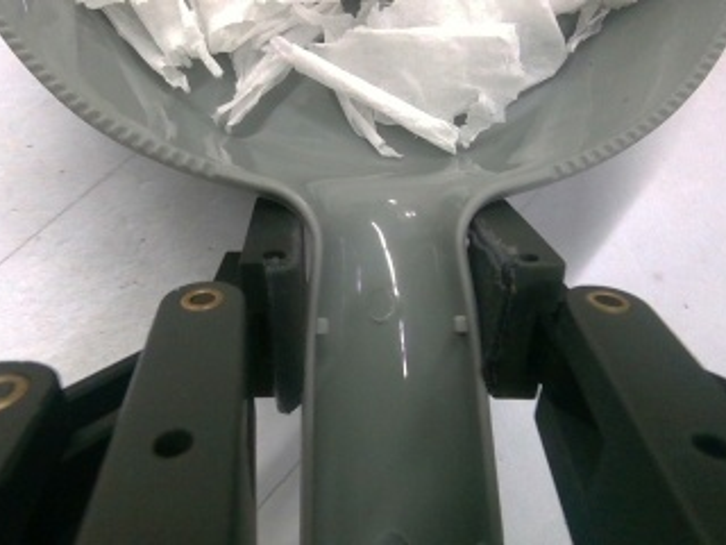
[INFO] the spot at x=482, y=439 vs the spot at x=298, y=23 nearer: spot at x=482, y=439
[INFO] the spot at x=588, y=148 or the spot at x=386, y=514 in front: spot at x=386, y=514
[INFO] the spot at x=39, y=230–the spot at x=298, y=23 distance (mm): 88
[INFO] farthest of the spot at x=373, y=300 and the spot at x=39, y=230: spot at x=39, y=230
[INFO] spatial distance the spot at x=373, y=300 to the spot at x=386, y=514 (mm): 36
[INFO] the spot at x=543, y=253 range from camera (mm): 82
